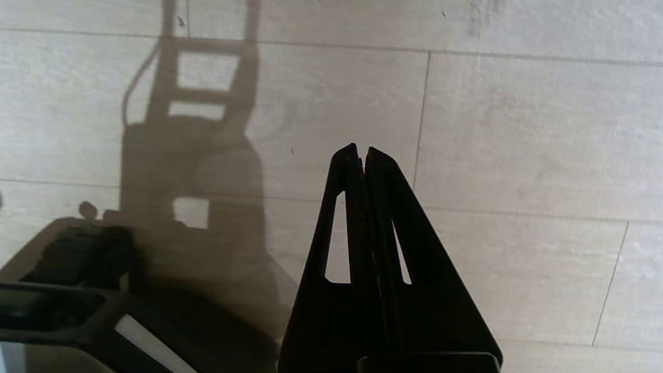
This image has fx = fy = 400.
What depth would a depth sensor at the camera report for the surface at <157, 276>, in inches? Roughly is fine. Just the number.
23
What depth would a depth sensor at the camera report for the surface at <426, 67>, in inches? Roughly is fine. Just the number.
18
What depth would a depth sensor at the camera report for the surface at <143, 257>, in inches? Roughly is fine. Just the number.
22
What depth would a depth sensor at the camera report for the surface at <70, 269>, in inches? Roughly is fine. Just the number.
17
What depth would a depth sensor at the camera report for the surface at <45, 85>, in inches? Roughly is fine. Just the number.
20
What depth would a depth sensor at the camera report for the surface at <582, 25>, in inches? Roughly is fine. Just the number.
17
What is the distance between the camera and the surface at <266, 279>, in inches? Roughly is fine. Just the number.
22
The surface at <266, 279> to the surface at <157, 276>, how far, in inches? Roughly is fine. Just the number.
6
